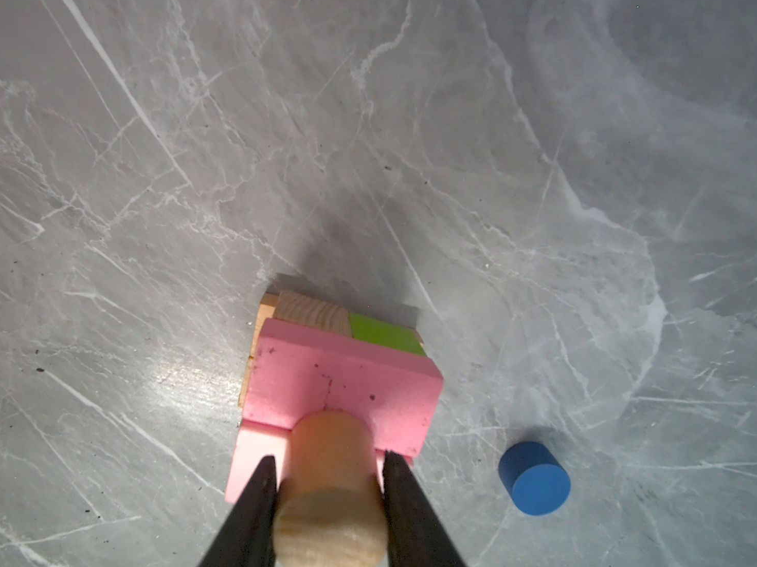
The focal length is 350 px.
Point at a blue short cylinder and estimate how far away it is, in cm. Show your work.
Location: (533, 475)
Opposite edges: (510, 496), (556, 460)
Apparent size = √((556 - 510)² + (496 - 460)²) = 58 px
Actual size ≈ 2.9 cm
Depth = focal length · actual size / apparent size = 350 · 2.9 / 58 = 17.5 cm
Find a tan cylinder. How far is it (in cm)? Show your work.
Location: (330, 524)
Opposite edges: (279, 502), (381, 496)
Apparent size = √((381 - 279)² + (502 - 496)²) = 102 px
Actual size ≈ 2.5 cm
Depth = focal length · actual size / apparent size = 350 · 2.5 / 102 = 8.6 cm
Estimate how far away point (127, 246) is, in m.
0.157
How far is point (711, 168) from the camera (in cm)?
15.5
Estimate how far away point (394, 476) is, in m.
0.083
